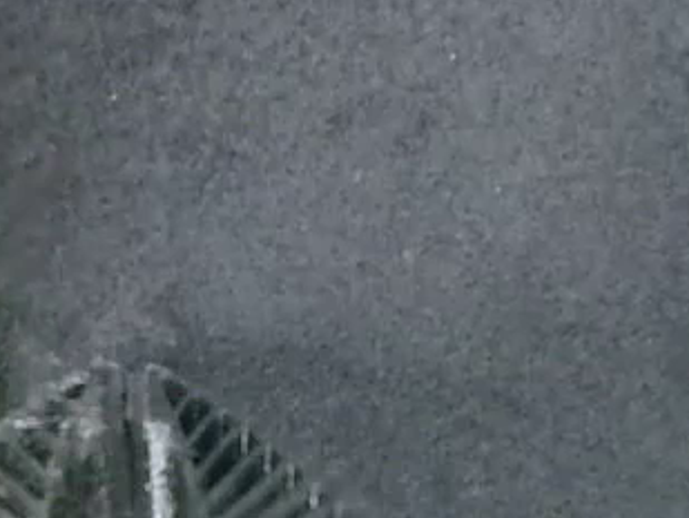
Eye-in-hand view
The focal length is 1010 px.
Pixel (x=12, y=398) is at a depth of 0.125m.
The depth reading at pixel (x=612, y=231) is 0.140m.
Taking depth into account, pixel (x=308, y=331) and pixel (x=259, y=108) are 0.030m apart.
